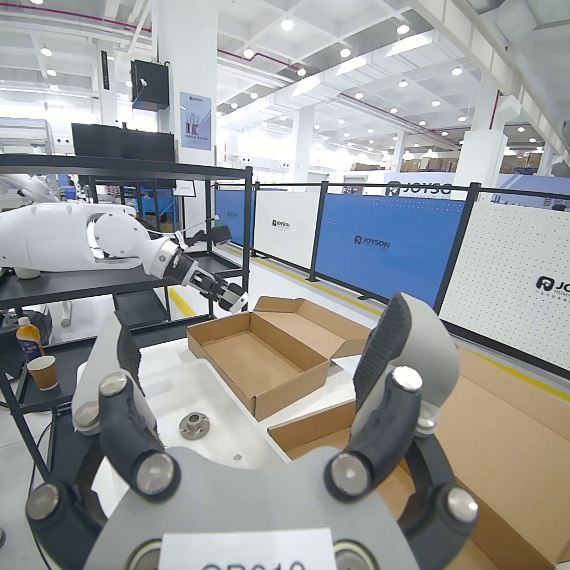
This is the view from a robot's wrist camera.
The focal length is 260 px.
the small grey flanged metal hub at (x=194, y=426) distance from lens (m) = 0.44
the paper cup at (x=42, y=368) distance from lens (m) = 0.72
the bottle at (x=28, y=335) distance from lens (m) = 0.80
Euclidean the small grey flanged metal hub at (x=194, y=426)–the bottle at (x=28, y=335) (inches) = 29
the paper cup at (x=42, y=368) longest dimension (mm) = 99
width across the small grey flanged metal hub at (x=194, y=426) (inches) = 2
